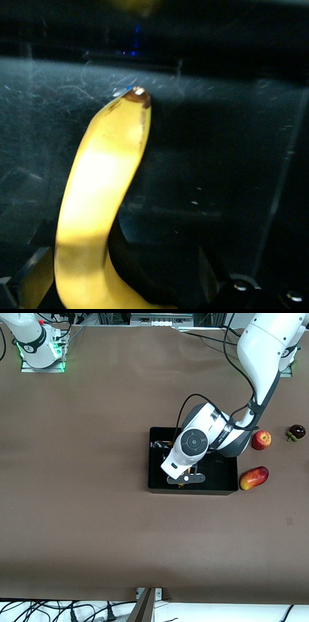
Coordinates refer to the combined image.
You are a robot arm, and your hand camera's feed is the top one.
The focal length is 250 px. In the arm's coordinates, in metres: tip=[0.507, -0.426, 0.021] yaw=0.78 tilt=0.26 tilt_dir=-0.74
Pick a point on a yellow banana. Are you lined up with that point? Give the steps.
Yellow banana: at (102, 193)
Going straight down, the gripper lands at: (128, 226)
Offset right in the picture ≈ -0.012 m
Offset up in the picture ≈ 0.046 m
Picture right, in the arm's axes = (cos(yaw), sin(yaw)) = (cos(0.78), sin(0.78)) = (0.711, 0.703)
Picture up, in the arm's axes = (-sin(yaw), cos(yaw)) = (-0.703, 0.711)
Move = offset right × picture right + offset up × picture up = -0.012 × (0.711, 0.703) + 0.046 × (-0.703, 0.711) = (-0.041, 0.024) m
Target = tip + move = (0.507, -0.426) + (-0.041, 0.024) = (0.466, -0.402) m
Length of the move = √((-0.041)² + 0.024²) = 0.048 m
Lined up (within 0.02 m)? 0.048 ≥ 0.02, so no
